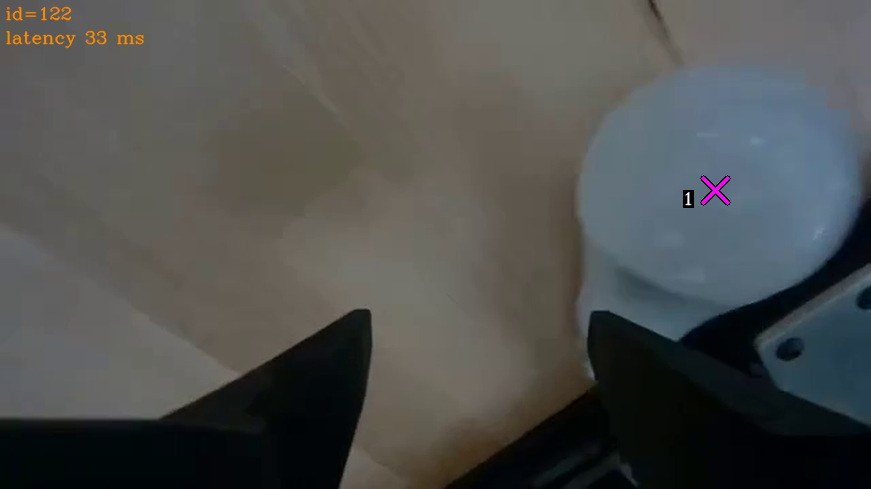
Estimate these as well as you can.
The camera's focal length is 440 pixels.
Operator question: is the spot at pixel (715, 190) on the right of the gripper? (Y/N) Y.
